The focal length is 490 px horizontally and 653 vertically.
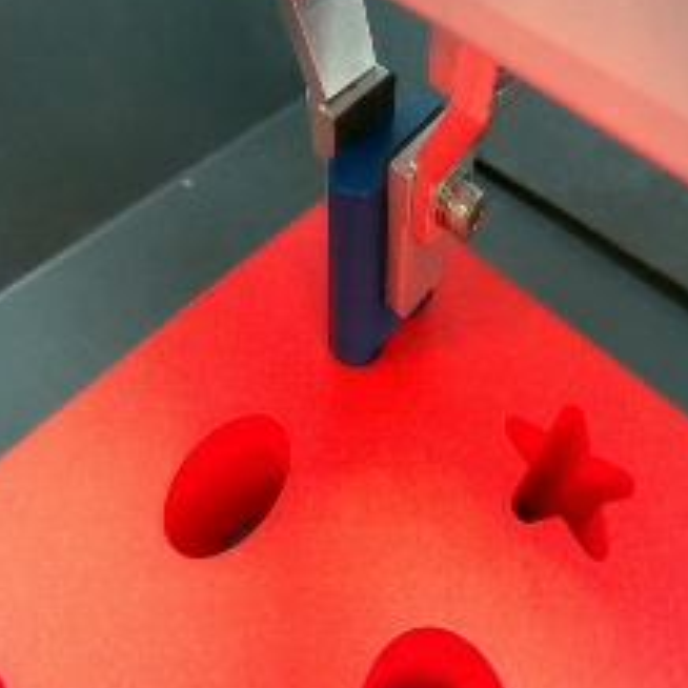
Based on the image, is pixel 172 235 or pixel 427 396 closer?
pixel 427 396

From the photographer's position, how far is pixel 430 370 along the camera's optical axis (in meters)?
0.156

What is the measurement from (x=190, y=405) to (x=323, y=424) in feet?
0.129

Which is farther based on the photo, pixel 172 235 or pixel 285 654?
pixel 172 235

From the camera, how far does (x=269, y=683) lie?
11.1 cm

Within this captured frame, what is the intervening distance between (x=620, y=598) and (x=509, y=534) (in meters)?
0.029

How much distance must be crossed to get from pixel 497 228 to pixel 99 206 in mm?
212

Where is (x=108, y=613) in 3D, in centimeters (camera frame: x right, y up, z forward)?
(-5.5, -4.8, 11.6)

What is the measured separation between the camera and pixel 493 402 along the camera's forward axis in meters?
0.151

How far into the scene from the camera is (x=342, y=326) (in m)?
0.146

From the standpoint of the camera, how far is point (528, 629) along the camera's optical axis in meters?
0.117

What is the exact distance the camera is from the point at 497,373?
15.6 cm

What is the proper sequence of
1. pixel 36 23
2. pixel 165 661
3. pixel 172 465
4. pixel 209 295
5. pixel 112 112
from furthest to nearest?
1. pixel 112 112
2. pixel 36 23
3. pixel 209 295
4. pixel 172 465
5. pixel 165 661

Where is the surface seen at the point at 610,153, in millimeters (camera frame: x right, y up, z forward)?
(143, 77, 260)

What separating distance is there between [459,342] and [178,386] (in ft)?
0.295

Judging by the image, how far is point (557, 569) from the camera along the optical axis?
0.124 m

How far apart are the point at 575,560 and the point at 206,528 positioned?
107 millimetres

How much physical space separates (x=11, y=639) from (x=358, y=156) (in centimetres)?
11.9

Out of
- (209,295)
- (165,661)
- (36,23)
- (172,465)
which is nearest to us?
(165,661)

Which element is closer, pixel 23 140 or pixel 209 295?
pixel 209 295

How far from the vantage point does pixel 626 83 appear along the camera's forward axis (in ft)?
0.211

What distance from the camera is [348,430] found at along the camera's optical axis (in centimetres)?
14.4

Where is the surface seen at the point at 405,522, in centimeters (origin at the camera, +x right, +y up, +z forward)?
(1.7, -3.6, 13.1)
